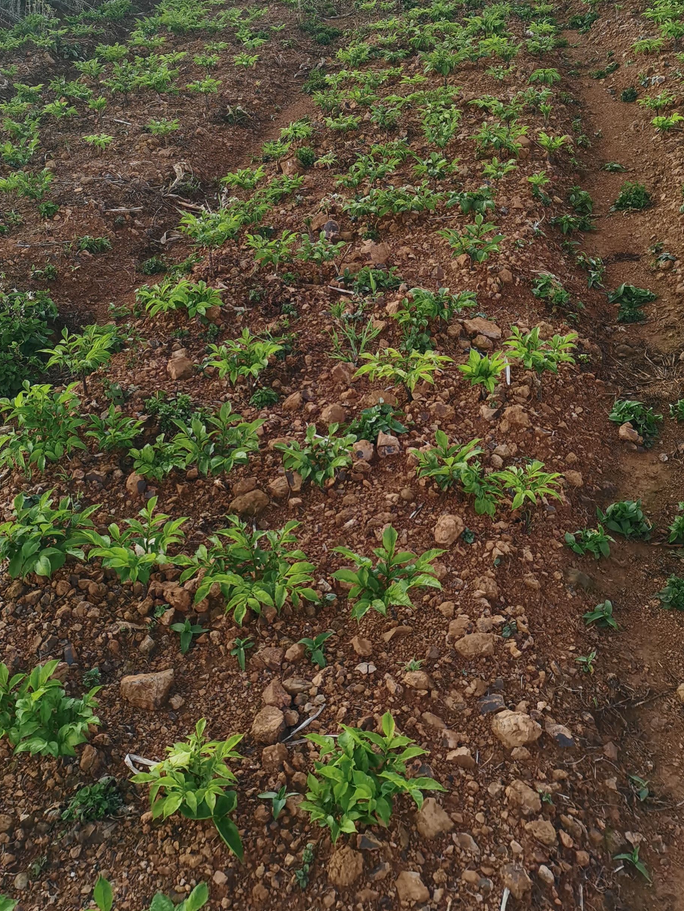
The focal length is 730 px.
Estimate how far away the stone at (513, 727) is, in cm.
282.2
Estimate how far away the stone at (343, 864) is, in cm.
245.9
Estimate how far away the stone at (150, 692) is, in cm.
308.6
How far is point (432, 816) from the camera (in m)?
2.55
